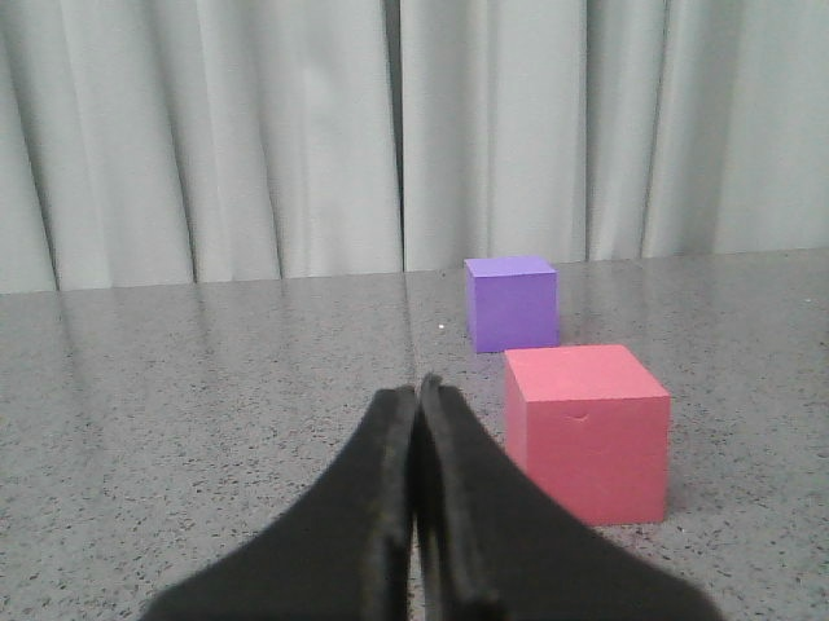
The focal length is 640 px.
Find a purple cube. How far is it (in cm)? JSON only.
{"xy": [511, 290], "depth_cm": 46.5}
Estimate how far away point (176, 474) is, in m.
0.339
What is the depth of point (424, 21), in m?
0.663
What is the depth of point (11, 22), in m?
0.658
